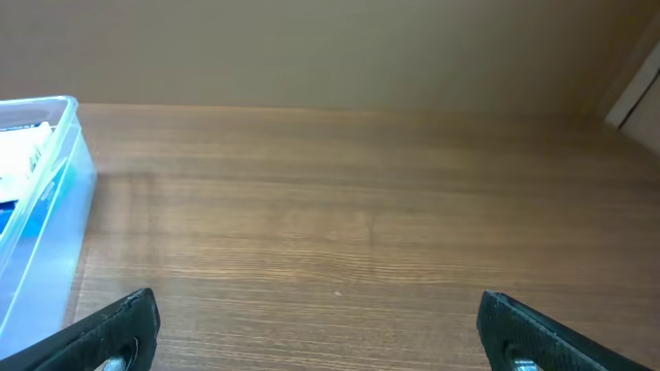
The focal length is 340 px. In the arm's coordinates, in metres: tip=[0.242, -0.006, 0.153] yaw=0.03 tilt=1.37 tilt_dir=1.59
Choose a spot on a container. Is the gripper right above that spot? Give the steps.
Container: at (44, 228)
Where the gripper would land: below the picture
Gap right in the picture ≈ -0.213 m
Gap up in the picture ≈ 0.129 m
Picture right, in the arm's axes = (cos(yaw), sin(yaw)) = (cos(0.03), sin(0.03)) = (1.000, 0.030)
Picture up, in the arm's axes = (-sin(yaw), cos(yaw)) = (-0.030, 1.000)
Move = gap right × picture right + gap up × picture up = -0.213 × (1.000, 0.030) + 0.129 × (-0.030, 1.000) = (-0.217, 0.123) m
Target = tip + move = (0.242, -0.006) + (-0.217, 0.123) = (0.025, 0.117) m
Length of the move = √((-0.217)² + 0.123²) = 0.249 m
Lined up (within 0.02 m)? 0.249 ≥ 0.02, so no
